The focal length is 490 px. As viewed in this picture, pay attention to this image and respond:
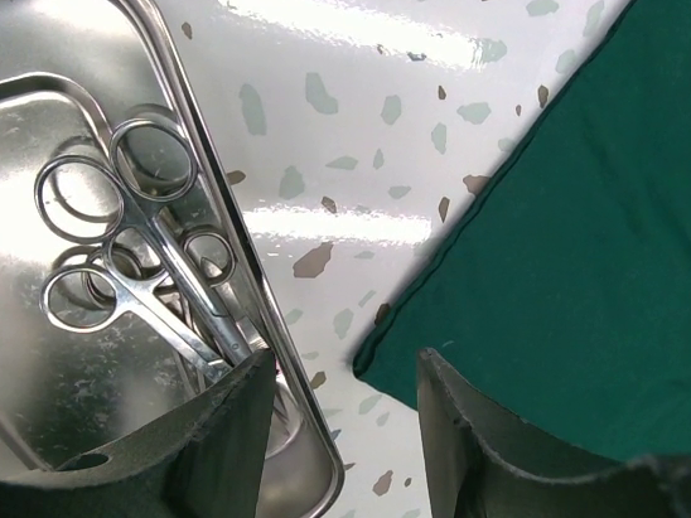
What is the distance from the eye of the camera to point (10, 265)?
7.25 inches

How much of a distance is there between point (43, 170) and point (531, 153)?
0.20 meters

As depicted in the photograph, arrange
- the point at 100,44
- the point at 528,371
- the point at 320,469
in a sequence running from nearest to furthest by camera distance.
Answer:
1. the point at 100,44
2. the point at 320,469
3. the point at 528,371

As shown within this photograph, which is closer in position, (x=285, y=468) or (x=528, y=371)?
(x=285, y=468)

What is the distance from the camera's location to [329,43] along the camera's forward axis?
191mm

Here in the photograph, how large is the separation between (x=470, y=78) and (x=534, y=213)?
79 mm

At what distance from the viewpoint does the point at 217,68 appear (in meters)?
0.18

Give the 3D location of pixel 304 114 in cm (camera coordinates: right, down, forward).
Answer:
(-1.6, -5.8, 19.9)

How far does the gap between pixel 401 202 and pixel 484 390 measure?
0.447 ft

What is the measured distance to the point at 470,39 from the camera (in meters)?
0.21

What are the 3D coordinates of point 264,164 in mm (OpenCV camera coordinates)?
(-33, -38, 202)

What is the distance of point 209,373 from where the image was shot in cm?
22.5

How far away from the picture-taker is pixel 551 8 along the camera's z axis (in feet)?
0.70

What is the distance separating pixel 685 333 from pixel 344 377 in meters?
0.26

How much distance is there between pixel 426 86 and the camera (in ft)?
0.69

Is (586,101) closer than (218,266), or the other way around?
(218,266)

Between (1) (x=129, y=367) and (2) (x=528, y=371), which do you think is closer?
(1) (x=129, y=367)

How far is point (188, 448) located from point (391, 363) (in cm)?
18.8

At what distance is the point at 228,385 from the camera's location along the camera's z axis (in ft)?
0.36

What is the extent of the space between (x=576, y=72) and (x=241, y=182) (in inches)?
6.46

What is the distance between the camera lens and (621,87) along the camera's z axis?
0.774 ft

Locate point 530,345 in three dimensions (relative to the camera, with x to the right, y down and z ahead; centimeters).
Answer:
(11.1, 5.2, 28.9)

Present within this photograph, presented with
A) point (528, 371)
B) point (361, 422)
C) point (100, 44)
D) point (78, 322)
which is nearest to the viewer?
point (100, 44)
